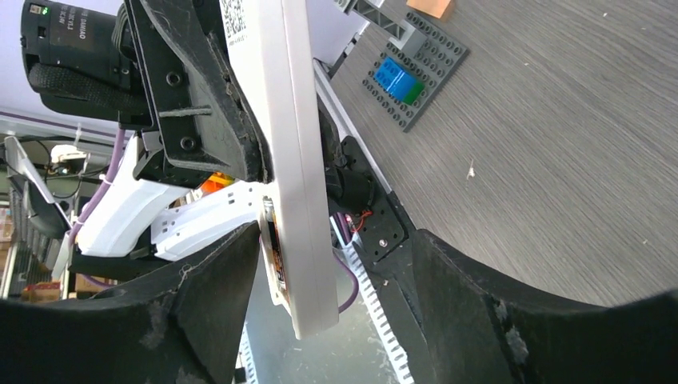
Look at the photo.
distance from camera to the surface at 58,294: 2875 mm.
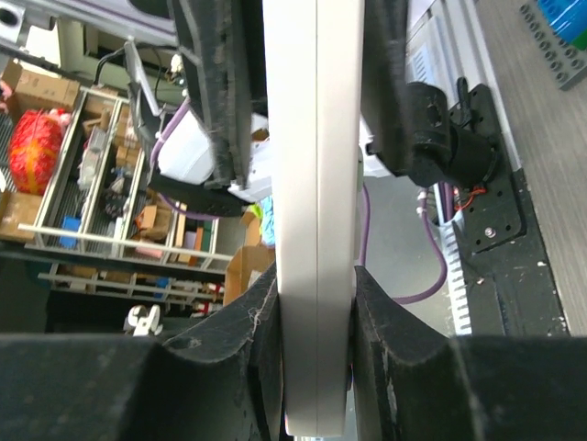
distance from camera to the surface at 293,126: 90 mm.
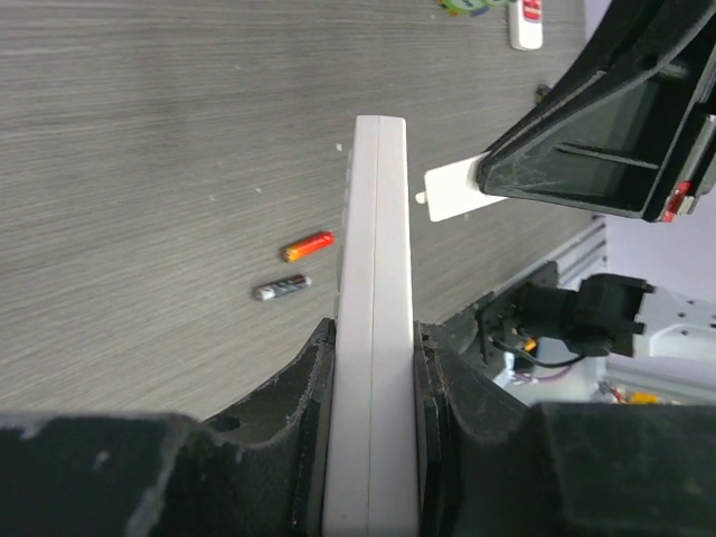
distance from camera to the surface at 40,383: 256 mm.
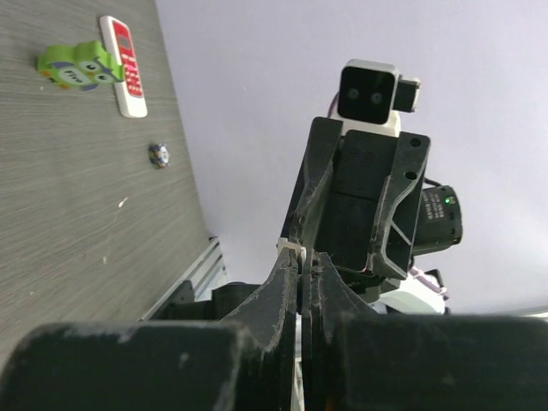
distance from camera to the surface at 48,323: 373 mm.
